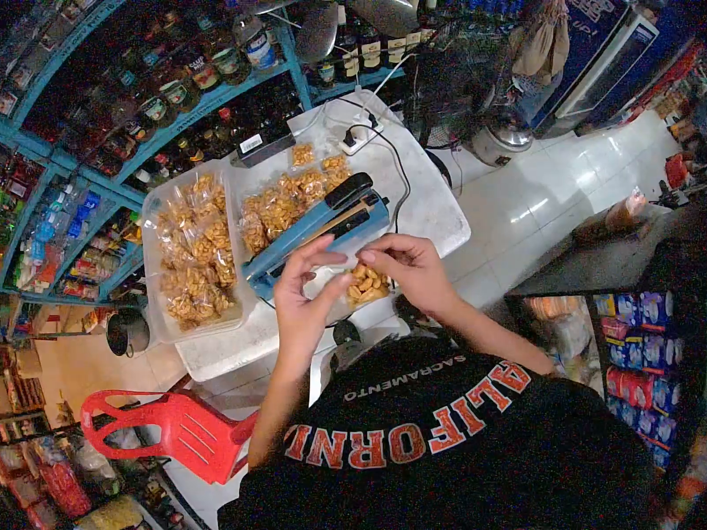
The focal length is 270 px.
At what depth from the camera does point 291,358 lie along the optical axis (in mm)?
249

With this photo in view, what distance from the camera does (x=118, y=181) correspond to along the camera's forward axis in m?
0.49

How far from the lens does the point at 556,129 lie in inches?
45.54

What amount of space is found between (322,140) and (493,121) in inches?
41.16

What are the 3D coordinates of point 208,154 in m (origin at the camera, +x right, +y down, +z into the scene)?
(-0.418, -0.321, 0.660)

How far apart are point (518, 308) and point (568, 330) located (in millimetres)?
272

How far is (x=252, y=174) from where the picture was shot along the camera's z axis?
1.847ft

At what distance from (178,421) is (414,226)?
3.849 feet

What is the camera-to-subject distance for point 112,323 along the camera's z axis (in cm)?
119.6

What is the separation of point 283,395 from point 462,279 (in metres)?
1.13

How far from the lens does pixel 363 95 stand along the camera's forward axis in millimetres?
595

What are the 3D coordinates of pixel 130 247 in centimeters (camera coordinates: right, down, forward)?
(-96.6, -8.3, 88.4)

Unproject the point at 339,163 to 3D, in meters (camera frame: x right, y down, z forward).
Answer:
(-0.029, -0.218, 0.556)

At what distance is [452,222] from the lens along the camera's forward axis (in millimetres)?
534

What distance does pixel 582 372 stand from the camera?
752 millimetres

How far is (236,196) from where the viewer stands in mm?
553
